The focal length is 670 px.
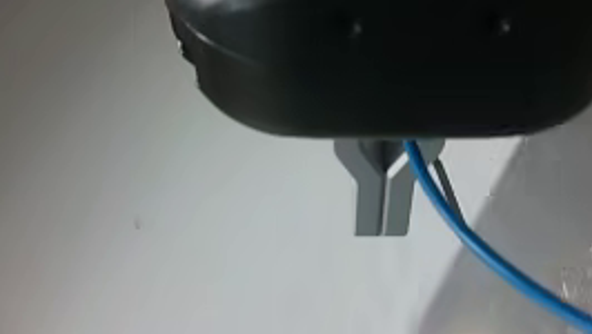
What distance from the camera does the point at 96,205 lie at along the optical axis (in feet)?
3.502

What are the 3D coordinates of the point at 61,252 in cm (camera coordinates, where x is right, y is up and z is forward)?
(-35.5, -13.0, 104.0)

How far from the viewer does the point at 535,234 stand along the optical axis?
28.2 cm

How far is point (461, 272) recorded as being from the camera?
0.939 ft

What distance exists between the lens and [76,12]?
4.608 feet

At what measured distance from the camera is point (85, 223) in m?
1.054

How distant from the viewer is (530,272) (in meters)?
0.274

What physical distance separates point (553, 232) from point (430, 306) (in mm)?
60

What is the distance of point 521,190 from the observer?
0.973ft

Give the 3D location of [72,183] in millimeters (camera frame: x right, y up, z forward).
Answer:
(-362, -28, 1119)

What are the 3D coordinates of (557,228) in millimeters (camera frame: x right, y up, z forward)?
(110, -26, 280)

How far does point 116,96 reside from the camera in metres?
1.197

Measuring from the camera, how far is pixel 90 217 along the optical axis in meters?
1.059

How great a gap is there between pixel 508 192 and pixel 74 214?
0.895m

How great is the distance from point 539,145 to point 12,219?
1.009 metres
